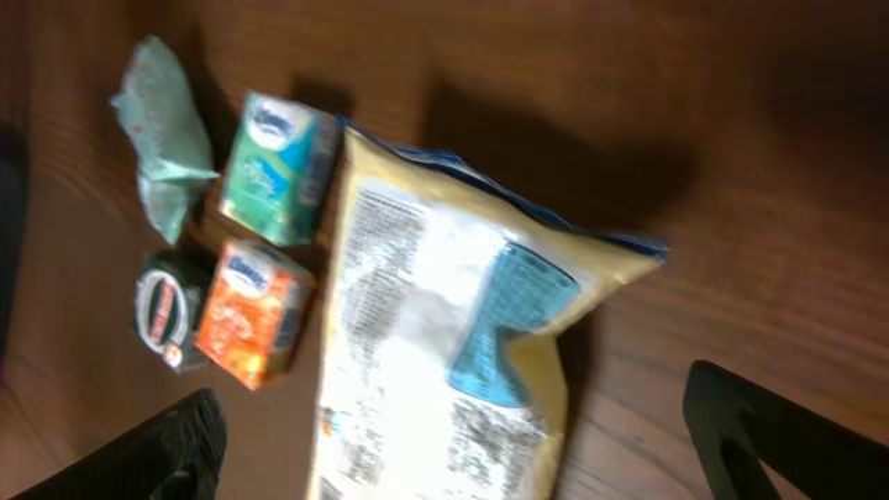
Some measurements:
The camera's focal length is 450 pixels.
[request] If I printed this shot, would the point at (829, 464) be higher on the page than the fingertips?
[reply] No.
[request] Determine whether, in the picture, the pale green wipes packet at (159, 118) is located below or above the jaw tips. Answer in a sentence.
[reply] The pale green wipes packet at (159, 118) appears above the jaw tips in the picture.
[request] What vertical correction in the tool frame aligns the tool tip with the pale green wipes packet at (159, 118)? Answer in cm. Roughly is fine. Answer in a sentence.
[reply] In the tool frame, the up-or-down offset from the tool line to the pale green wipes packet at (159, 118) is 3 centimeters up.
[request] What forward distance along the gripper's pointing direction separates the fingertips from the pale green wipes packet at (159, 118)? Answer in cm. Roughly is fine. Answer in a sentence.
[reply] In the gripper's forward direction, the gap from the tips to the pale green wipes packet at (159, 118) measures 21 centimeters.
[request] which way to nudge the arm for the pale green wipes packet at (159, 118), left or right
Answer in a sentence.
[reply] The side of the gripper that the pale green wipes packet at (159, 118) is on is the left.
